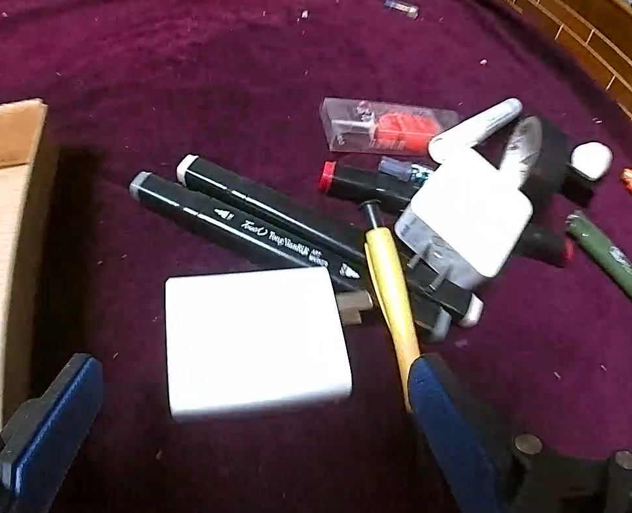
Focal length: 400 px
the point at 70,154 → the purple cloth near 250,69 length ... 4.9 in
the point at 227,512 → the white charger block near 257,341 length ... 2.4 in
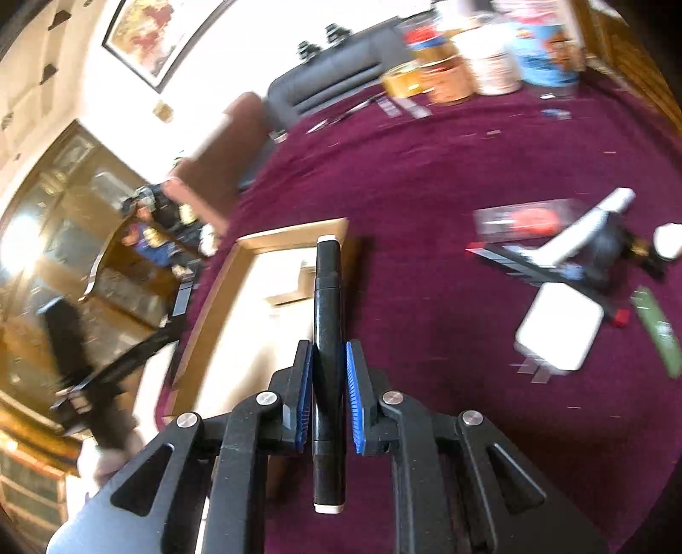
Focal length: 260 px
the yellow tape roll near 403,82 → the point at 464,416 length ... 21.3 in
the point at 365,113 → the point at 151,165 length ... 121.6 in
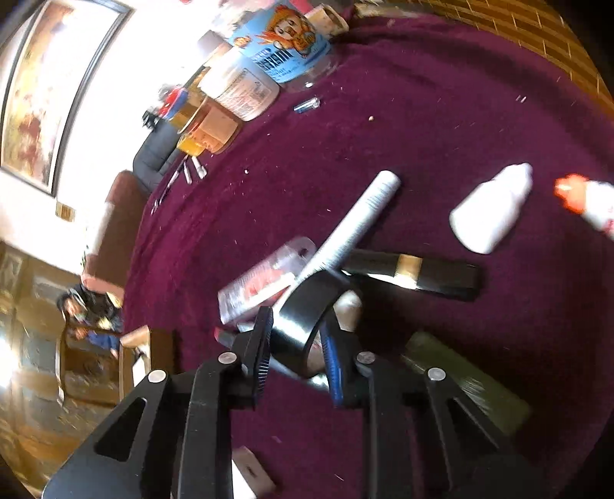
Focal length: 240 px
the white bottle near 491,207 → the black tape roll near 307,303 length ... 4.0 in
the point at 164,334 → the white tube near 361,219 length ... 10.8 in
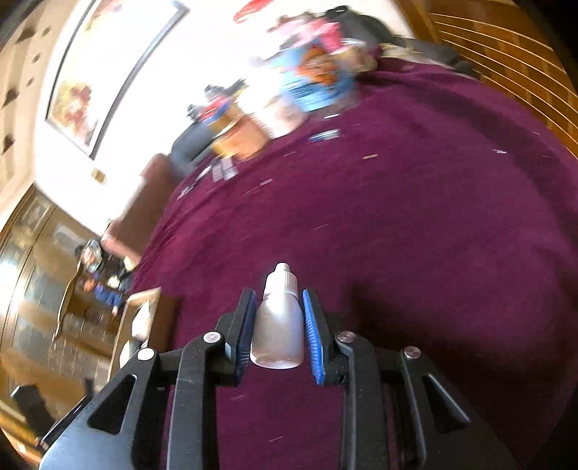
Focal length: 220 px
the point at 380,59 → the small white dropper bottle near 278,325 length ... 18.2 in
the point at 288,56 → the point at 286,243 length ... 9.8 in
